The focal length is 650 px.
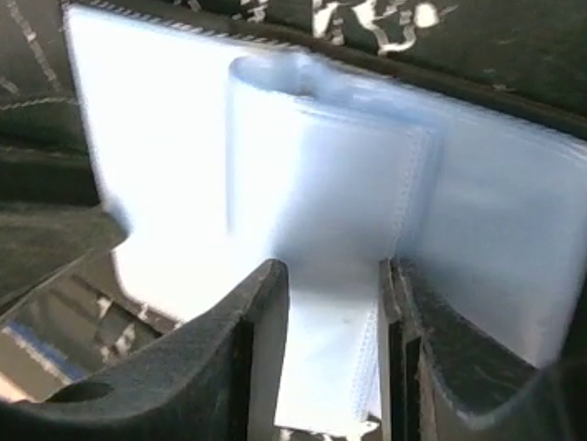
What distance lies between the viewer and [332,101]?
0.455 feet

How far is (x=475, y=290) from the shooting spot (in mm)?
139

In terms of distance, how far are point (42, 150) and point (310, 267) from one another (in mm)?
97

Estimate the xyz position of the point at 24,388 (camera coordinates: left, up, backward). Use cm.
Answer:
(14.4, -9.1, -37.3)

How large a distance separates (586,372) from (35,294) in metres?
0.187

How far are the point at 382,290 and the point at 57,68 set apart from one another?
0.132 metres

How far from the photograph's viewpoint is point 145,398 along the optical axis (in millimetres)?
75

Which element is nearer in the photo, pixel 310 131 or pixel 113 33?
pixel 310 131

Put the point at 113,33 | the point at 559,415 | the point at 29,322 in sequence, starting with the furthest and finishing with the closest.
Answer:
the point at 29,322 > the point at 113,33 > the point at 559,415

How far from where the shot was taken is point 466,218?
131 millimetres

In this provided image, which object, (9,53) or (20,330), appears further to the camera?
(20,330)

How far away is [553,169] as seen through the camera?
4.55 inches

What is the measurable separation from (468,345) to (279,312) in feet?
0.174

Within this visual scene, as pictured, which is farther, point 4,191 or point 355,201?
point 4,191

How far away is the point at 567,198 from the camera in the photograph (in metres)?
0.117

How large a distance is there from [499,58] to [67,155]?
5.52 inches

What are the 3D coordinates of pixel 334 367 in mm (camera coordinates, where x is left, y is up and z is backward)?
(-11, -39, -177)

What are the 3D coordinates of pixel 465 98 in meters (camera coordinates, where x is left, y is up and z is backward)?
(-0.033, 0.023, -0.122)

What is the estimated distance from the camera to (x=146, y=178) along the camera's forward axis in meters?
0.189

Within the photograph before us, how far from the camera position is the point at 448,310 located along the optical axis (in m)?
0.109

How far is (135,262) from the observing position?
8.33 inches

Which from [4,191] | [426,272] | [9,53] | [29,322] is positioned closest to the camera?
[426,272]

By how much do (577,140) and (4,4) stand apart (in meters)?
0.181
